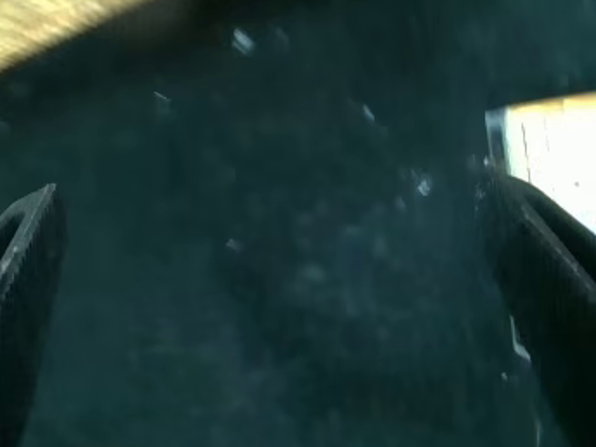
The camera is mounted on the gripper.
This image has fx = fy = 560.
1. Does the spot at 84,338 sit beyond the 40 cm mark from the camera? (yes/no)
No.
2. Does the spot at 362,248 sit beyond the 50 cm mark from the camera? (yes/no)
No.
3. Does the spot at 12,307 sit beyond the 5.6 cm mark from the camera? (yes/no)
Yes.
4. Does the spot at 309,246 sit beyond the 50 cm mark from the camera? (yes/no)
No.
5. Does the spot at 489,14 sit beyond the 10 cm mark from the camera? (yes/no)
Yes.
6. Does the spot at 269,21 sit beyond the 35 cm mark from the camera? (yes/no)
No.
